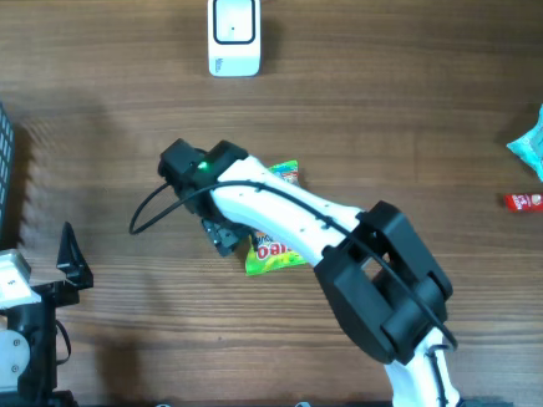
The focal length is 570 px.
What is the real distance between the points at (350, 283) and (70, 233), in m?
0.41
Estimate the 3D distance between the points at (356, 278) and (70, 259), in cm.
36.6
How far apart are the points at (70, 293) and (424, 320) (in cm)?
42.0
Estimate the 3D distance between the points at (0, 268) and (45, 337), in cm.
13.7
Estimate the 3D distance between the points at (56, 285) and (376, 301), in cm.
38.3
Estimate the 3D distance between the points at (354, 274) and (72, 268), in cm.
36.4
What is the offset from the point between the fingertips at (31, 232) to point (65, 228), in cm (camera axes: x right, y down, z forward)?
5.0, -0.5, -1.9
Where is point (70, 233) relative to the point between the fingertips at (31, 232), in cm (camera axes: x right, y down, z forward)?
5.3, 0.1, -0.9
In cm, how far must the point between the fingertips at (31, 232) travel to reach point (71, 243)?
5.8
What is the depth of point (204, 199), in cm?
64.1
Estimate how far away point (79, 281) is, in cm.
72.5
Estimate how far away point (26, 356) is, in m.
0.59
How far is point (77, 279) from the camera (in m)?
0.72
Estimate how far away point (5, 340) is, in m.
0.60
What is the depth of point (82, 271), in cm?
71.1
